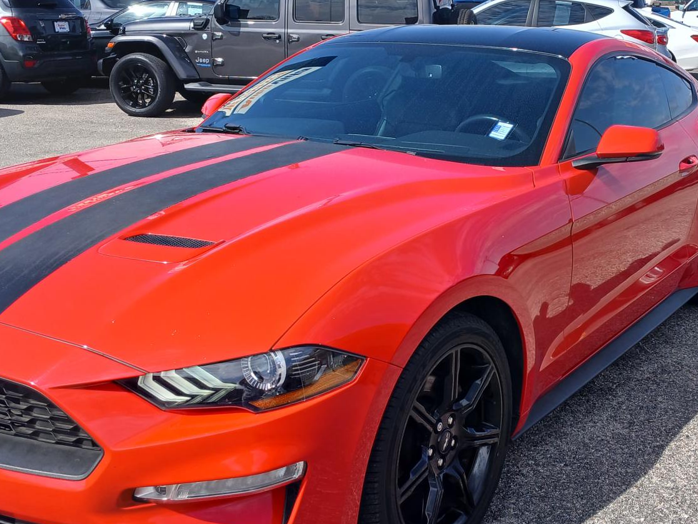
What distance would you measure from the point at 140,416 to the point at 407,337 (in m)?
0.69

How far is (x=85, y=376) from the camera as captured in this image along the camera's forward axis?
2.22 meters

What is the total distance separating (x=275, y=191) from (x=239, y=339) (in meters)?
0.82

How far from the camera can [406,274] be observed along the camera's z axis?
253 centimetres

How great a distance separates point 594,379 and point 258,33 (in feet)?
28.9

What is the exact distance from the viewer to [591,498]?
10.4 feet

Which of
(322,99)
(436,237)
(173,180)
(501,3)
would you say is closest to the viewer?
(436,237)

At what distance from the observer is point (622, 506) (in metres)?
3.11

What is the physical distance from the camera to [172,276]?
8.03ft

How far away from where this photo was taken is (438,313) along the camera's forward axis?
8.39 ft

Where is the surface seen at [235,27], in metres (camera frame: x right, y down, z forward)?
(-1.45, -3.02, 11.99)

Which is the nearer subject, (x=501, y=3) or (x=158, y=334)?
(x=158, y=334)

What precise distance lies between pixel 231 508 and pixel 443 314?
765 millimetres

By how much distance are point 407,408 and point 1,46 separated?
12238 mm

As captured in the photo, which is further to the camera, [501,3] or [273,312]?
[501,3]

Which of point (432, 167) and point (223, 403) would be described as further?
point (432, 167)

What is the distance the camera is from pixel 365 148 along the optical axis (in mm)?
3479

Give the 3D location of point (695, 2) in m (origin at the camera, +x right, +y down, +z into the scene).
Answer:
(11.02, -8.25, 28.25)

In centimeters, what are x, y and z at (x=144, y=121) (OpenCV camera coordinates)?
(-256, -178, 1199)

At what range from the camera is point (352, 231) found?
264 cm

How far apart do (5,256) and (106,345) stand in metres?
0.58

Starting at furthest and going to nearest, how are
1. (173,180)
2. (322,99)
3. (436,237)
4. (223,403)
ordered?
(322,99)
(173,180)
(436,237)
(223,403)

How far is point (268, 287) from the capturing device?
2388 millimetres
